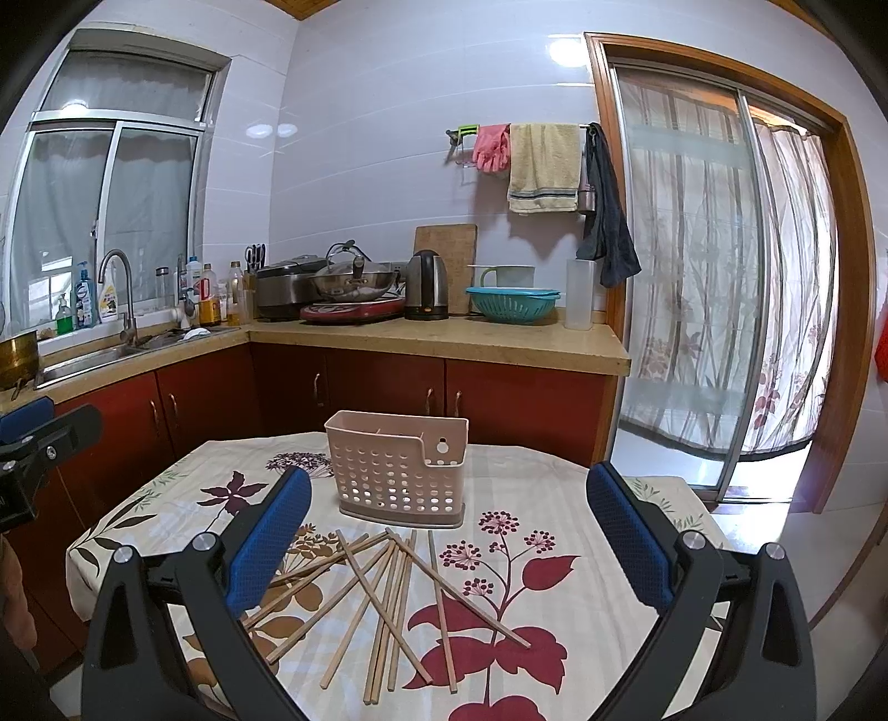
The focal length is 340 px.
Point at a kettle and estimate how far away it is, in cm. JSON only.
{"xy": [427, 274], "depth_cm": 103.3}
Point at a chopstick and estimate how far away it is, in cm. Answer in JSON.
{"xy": [488, 619], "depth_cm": 28.4}
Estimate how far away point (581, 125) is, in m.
0.888
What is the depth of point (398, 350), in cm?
79.8
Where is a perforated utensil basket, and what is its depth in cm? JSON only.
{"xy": [395, 466], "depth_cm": 41.5}
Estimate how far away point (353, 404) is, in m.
0.915
